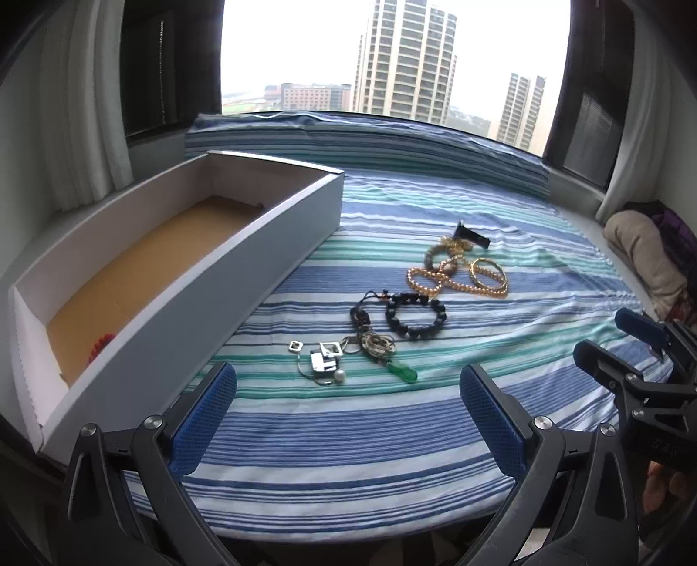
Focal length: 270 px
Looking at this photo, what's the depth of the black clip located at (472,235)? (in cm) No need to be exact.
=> Roughly 43 centimeters
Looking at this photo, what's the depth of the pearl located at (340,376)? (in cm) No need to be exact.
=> Roughly 25 centimeters
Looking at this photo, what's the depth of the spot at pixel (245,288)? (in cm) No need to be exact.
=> Roughly 27 centimeters
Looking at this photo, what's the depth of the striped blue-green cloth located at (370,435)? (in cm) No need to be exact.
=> Roughly 21 centimeters
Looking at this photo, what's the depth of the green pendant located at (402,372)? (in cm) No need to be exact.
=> Roughly 26 centimeters
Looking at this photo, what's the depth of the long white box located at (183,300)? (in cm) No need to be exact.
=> Roughly 19 centimeters
